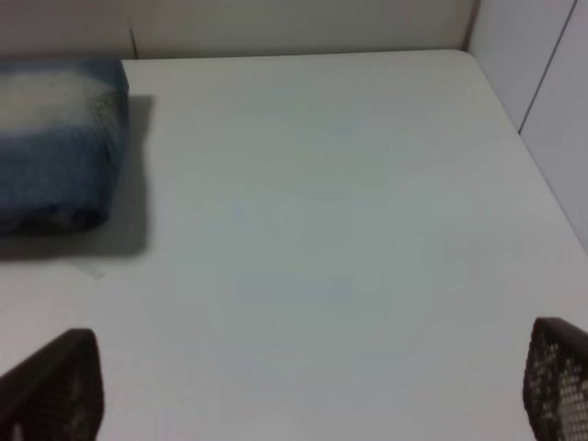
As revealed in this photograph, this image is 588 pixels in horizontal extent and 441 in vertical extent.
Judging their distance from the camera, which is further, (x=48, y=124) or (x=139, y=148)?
(x=139, y=148)

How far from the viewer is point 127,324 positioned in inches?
16.28

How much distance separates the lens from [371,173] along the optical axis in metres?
0.54

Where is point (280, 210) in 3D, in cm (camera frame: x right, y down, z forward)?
(-1.5, -0.9, 49.9)

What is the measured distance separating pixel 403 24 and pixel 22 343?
53.2cm

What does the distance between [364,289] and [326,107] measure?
24.3 cm

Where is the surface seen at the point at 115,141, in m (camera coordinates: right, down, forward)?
(-0.162, -0.070, 0.502)

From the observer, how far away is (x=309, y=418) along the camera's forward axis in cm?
37.0

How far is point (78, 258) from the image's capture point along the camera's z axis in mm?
453

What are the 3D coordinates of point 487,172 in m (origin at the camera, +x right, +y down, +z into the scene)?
(0.185, -0.047, 0.546)

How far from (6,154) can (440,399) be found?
374 mm

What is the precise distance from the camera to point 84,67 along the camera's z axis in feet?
1.78

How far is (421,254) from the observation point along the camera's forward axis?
0.47 metres

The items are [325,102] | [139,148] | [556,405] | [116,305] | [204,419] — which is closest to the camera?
[556,405]

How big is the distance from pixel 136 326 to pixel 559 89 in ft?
1.38

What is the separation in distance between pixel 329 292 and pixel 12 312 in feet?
0.78

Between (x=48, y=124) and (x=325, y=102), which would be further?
(x=325, y=102)

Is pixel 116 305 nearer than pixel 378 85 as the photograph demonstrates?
Yes

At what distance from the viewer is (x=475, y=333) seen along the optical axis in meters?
0.42

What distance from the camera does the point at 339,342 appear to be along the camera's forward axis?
1.345 feet

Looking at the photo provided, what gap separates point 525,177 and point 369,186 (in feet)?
0.50

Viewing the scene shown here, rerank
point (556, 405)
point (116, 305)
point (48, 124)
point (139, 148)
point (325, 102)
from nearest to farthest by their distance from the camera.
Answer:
point (556, 405)
point (116, 305)
point (48, 124)
point (139, 148)
point (325, 102)

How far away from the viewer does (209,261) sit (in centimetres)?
45.6
